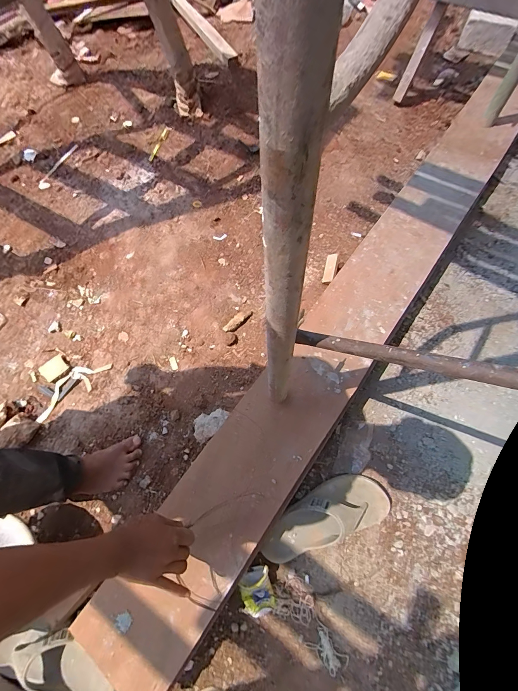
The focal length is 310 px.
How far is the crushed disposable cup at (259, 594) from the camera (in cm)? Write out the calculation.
Edges: (251, 567), (262, 616)
True span ~ 10.5 cm
Apparent span = sqrt((262 - 251)**2 + (616 - 567)**2) = 50 px
Distance = focal length * true span / apparent span = 310 * 10.5 / 50 = 65.1 cm
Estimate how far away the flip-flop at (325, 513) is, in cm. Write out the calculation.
Edges: (260, 552), (387, 492)
True span ~ 31.3 cm
Apparent span = sqrt((387 - 260)**2 + (552 - 492)**2) = 140 px
Distance = focal length * true span / apparent span = 310 * 31.3 / 140 = 69.3 cm
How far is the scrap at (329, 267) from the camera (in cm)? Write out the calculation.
Edges: (333, 253), (327, 284)
True span ~ 9.7 cm
Apparent span = sqrt((333 - 327)**2 + (284 - 253)**2) = 32 px
Distance = focal length * true span / apparent span = 310 * 9.7 / 32 = 94.0 cm
